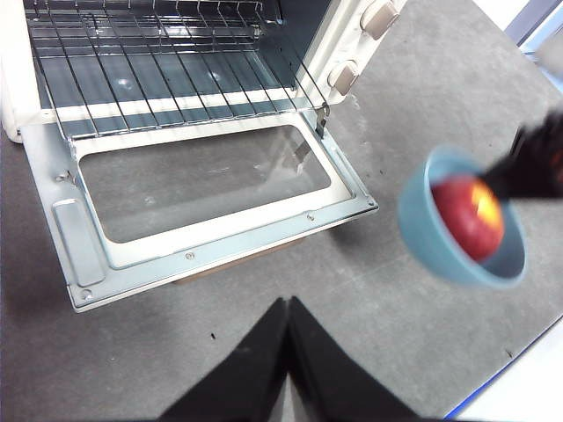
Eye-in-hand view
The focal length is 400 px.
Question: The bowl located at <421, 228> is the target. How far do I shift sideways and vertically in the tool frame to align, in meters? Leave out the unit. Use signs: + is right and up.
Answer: 0.109, -0.057

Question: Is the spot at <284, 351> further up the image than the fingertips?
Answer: no

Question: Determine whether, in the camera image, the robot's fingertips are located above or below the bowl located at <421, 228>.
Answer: below

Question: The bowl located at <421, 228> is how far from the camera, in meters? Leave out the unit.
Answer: 0.329

